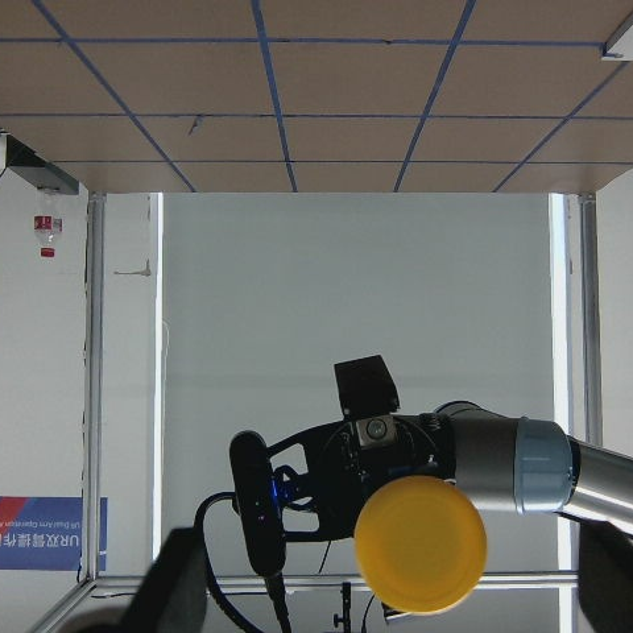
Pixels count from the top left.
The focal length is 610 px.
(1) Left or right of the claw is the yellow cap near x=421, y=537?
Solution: From what I can see, right.
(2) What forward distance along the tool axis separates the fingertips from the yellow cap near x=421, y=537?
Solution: About 1.4 in, forward only.
